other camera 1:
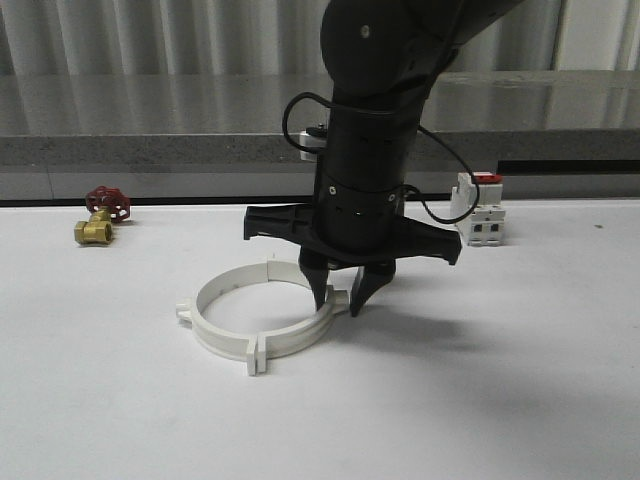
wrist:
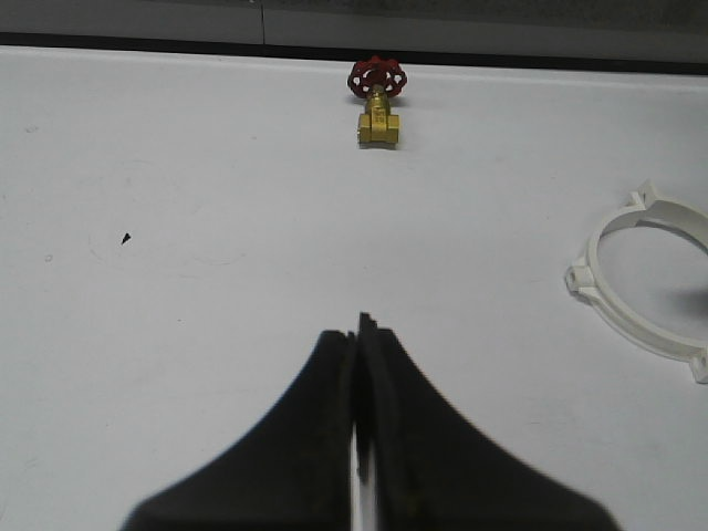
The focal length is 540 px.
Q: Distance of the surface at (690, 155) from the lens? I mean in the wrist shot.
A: The surface at (690, 155) lies at roughly 49.3 cm from the camera.
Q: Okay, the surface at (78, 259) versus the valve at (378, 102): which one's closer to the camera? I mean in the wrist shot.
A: Comparing how far the surface at (78, 259) and the valve at (378, 102) are from the camera, the nearer is the surface at (78, 259).
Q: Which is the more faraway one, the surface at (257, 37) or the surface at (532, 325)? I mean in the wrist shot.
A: Comparing how far the surface at (257, 37) and the surface at (532, 325) are from the camera, the farther is the surface at (257, 37).
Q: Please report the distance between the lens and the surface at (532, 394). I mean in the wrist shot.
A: In camera coordinates, the surface at (532, 394) has a depth of 34.3 cm.
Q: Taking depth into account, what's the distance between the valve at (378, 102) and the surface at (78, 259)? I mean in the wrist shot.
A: The distance from the valve at (378, 102) to the surface at (78, 259) is 26.7 cm.
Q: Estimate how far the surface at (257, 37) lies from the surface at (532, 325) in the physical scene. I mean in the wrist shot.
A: The vector from the surface at (532, 325) to the surface at (257, 37) has a length of 37.5 cm.
